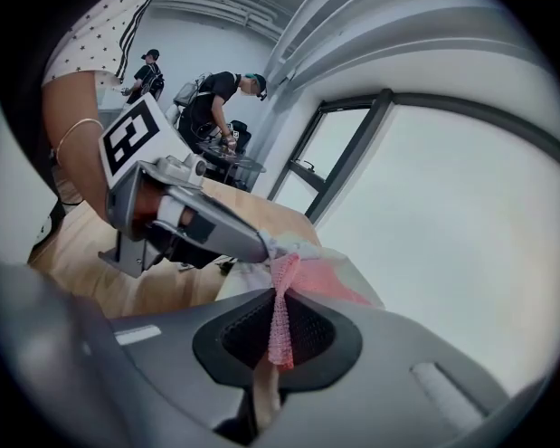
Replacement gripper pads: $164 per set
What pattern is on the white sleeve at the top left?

small black dots

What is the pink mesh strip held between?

the gripper's jaws

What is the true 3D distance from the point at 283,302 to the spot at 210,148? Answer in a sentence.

Going straight from the point at 283,302 to the spot at 210,148 covers 1.416 m.

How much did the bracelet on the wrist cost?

I can't tell the bracelet's price from the photo.

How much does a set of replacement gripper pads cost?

$164

